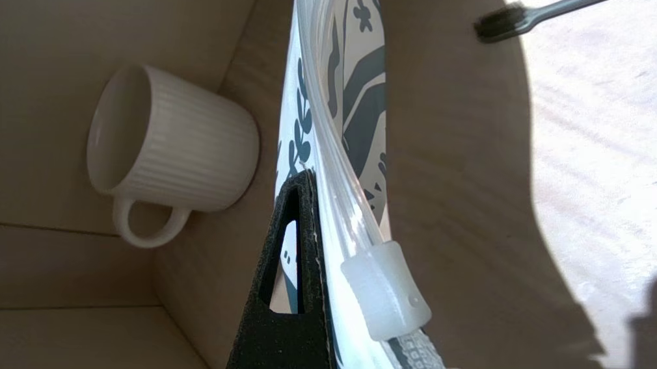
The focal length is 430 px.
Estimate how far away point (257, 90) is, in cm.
34.1
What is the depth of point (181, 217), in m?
0.33
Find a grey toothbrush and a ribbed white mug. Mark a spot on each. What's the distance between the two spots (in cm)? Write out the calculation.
Grey toothbrush: at (515, 19), depth: about 20.8 cm
Ribbed white mug: at (174, 138), depth: about 26.6 cm
Offset across the image: about 18.9 cm
Depth offset = 26.6 - 20.8 = 5.8 cm
Distance = sqrt(offset across the image^2 + depth offset^2) = sqrt(18.9^2 + 5.8^2) = 19.8 cm
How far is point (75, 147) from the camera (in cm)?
32.4
